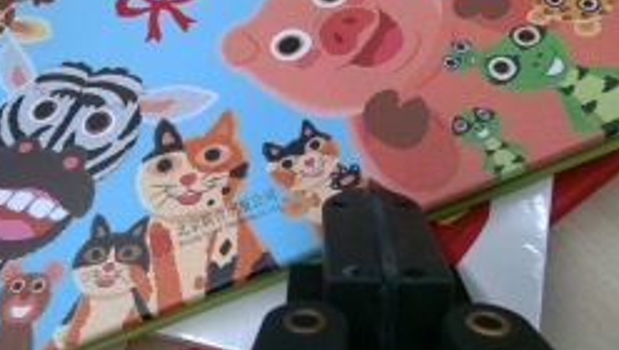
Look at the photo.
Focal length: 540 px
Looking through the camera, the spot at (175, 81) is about 0.122 m away.
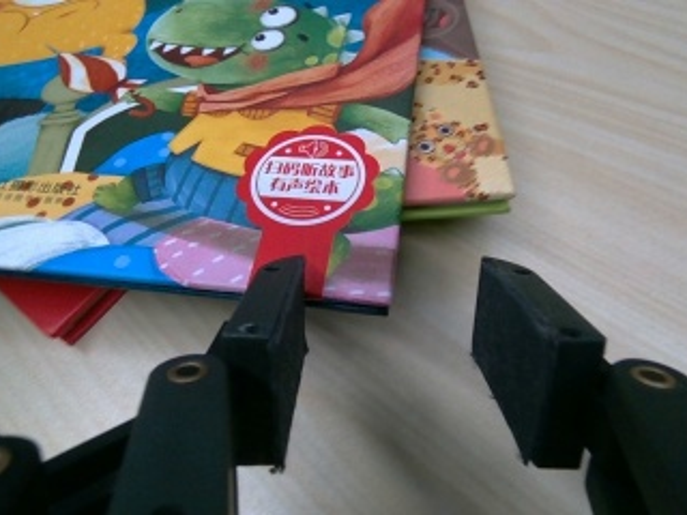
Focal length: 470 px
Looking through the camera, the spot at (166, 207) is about 0.113 m away.
